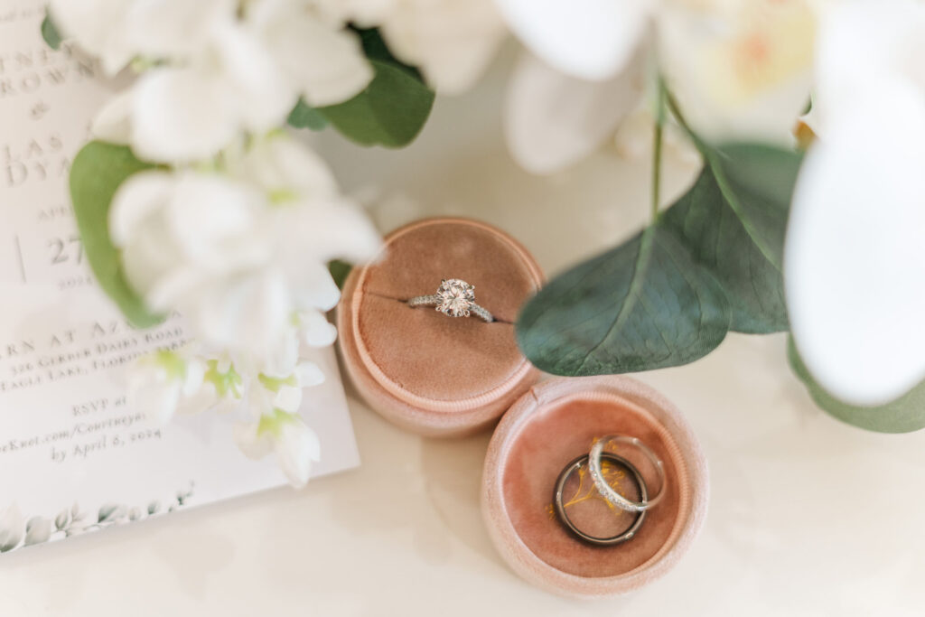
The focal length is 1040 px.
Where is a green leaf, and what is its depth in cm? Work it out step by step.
Location: (625, 311)
Edges: (518, 337), (722, 288)
Span in pixels = sqrt((722 - 518)**2 + (337 - 288)**2) = 210 px
Physical span ~ 3.7 cm
Distance = focal length * physical span / span in pixels = 1040 * 3.7 / 210 = 18.3 cm
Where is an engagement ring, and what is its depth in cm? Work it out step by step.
Location: (453, 301)
Edges: (409, 300), (493, 315)
Span in pixels = sqrt((493 - 409)**2 + (315 - 300)**2) = 85 px
Physical span ~ 2.0 cm
Distance = focal length * physical span / span in pixels = 1040 * 2.0 / 85 = 24.5 cm
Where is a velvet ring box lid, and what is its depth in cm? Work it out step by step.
Location: (573, 436)
Edges: (490, 529), (695, 438)
Span in pixels = sqrt((695 - 490)**2 + (529 - 438)**2) = 224 px
Physical span ~ 5.4 cm
Distance = focal length * physical span / span in pixels = 1040 * 5.4 / 224 = 25.1 cm
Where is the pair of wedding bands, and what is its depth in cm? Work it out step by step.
Location: (610, 490)
Edges: (570, 531), (648, 447)
Span in pixels = sqrt((648 - 570)**2 + (531 - 447)**2) = 115 px
Physical span ~ 2.8 cm
Distance = focal length * physical span / span in pixels = 1040 * 2.8 / 115 = 25.3 cm
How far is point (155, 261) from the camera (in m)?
0.155
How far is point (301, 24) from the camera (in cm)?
15.6
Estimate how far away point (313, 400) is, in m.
0.259
